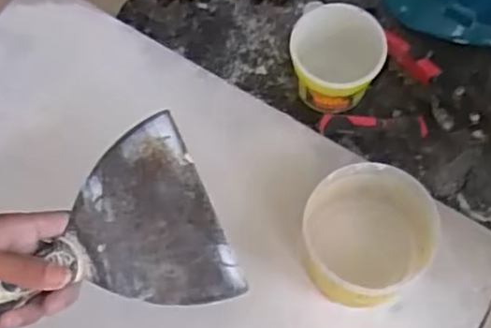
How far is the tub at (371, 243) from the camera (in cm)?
59.3
